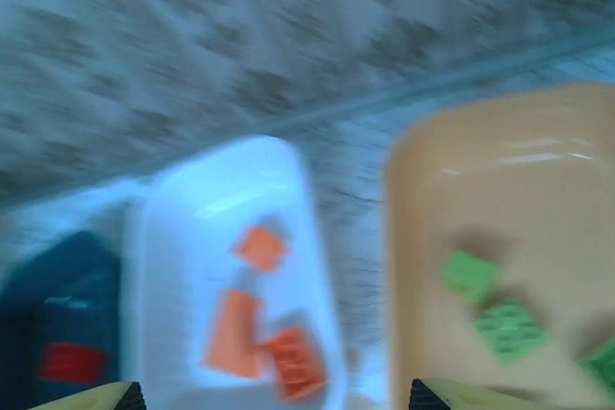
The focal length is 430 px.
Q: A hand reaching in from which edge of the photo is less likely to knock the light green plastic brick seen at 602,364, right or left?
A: Left.
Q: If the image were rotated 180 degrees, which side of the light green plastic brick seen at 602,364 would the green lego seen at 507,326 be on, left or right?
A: Right.
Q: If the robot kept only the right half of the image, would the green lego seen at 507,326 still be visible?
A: Yes.
